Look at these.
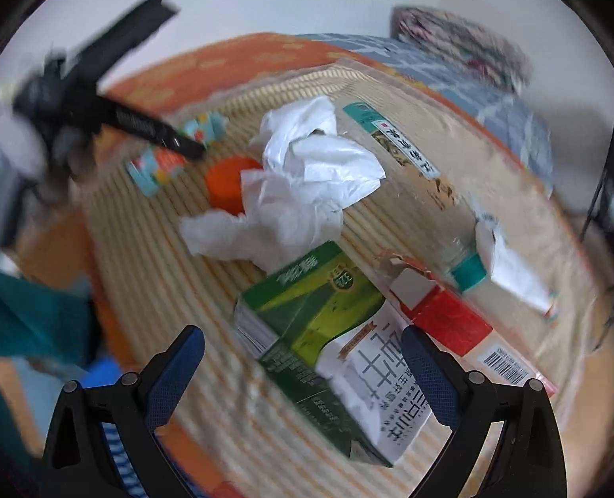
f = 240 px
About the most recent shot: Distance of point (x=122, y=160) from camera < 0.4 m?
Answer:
yes
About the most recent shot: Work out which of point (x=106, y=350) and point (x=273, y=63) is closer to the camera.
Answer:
point (x=106, y=350)
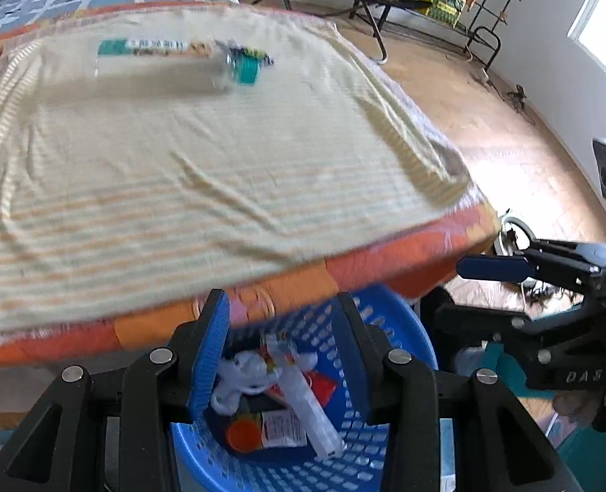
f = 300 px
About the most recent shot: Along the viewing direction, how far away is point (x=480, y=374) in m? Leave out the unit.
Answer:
0.07
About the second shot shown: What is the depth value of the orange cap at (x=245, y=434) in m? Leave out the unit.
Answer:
0.35
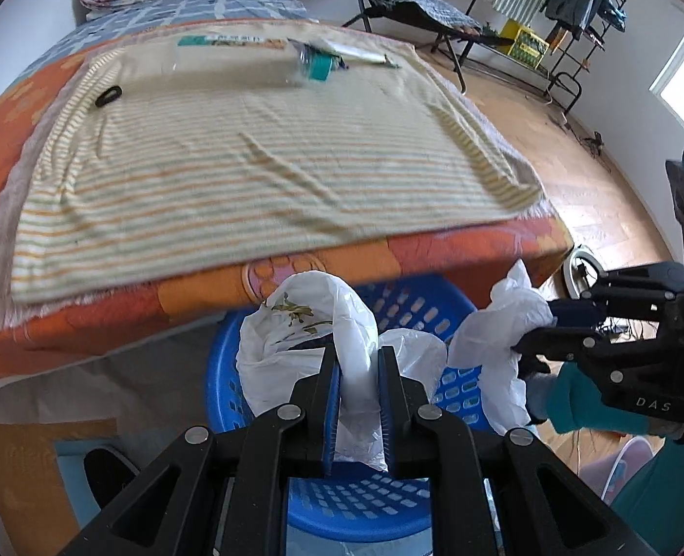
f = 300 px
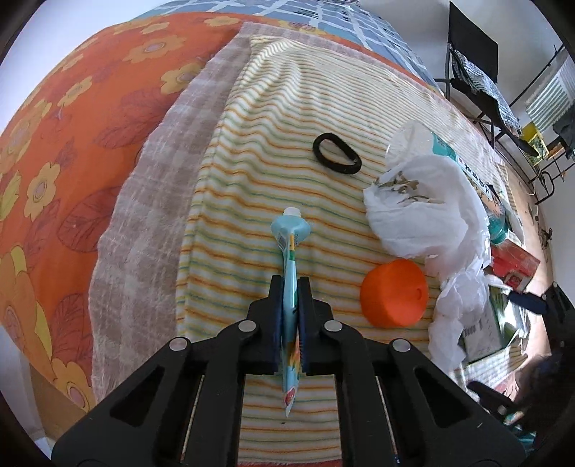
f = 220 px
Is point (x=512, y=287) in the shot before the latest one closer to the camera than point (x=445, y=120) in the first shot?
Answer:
yes
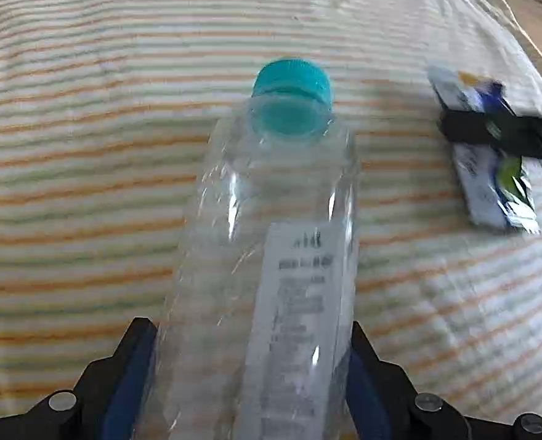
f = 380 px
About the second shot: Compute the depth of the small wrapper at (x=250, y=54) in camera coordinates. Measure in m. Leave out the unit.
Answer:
0.27
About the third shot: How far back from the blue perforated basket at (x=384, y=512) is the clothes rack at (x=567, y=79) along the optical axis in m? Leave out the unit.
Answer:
1.49
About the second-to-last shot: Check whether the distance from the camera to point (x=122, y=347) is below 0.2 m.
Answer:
yes
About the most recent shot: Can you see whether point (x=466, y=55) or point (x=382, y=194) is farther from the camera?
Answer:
point (x=466, y=55)
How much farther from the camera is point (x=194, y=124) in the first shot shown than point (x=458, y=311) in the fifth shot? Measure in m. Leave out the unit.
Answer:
0.06
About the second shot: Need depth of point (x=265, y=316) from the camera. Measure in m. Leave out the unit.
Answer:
0.20
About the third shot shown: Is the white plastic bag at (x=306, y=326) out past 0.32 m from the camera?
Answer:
no
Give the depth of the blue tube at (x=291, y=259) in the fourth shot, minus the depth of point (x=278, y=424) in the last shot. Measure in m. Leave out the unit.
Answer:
0.03
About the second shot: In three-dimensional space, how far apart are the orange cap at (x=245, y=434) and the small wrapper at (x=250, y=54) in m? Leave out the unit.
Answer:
0.47
